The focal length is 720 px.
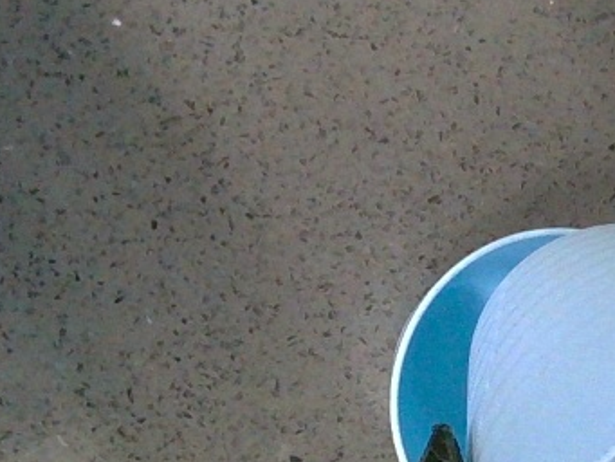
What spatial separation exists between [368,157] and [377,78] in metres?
0.03

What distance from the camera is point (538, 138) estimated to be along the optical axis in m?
0.24

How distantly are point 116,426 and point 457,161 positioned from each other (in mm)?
137

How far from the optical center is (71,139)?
0.777ft

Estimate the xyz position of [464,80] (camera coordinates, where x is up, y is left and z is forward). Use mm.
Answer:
(51, -53, 241)

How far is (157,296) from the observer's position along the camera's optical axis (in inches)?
9.10

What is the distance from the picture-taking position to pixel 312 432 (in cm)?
22.6

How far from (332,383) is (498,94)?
0.11 m

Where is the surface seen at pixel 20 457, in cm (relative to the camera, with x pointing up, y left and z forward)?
(-6.9, 8.6, 22.6)

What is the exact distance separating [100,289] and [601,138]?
0.564ft

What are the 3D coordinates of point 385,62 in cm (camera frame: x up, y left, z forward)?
(5.6, -2.6, 24.1)

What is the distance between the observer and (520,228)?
0.24m

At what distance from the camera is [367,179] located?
0.775ft

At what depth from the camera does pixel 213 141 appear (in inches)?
9.33

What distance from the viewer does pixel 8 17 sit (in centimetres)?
24.1

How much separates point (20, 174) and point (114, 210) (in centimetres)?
3.0

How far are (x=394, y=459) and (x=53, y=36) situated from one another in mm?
171

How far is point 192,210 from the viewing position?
234 millimetres
